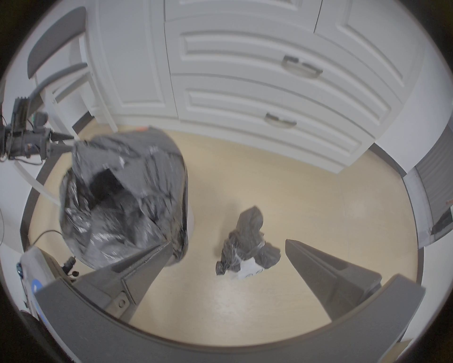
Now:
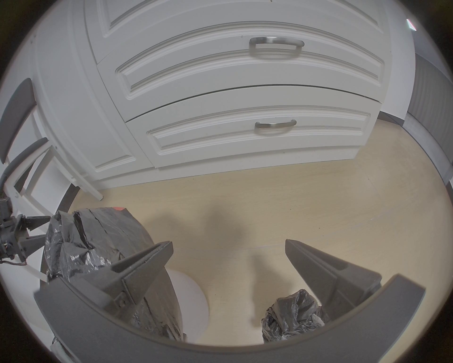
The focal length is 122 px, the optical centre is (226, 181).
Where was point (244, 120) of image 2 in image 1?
[260, 107]
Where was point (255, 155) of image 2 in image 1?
[259, 137]
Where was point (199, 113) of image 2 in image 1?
[230, 90]
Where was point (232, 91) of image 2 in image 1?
[259, 85]
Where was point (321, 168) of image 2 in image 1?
[306, 168]
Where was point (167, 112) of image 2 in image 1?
[207, 80]
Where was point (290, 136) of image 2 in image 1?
[289, 132]
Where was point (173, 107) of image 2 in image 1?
[214, 79]
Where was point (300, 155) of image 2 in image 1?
[293, 151]
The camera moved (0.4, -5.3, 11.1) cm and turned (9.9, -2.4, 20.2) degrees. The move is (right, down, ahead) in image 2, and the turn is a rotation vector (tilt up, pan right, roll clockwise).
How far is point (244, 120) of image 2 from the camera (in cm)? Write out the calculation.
Match in image 1: (260, 107)
Lens distortion: too large to triangulate
Depth by eye ≈ 27.9 cm
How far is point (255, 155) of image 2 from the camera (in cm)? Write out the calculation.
Match in image 1: (259, 137)
Lens distortion: small
Corrected for the turn = (259, 137) rotated by (-9.9, 2.4, -20.2) degrees = (250, 150)
Parallax in x = 250 - 255 = -5 px, too small to triangulate
Depth by eye ≈ 37.6 cm
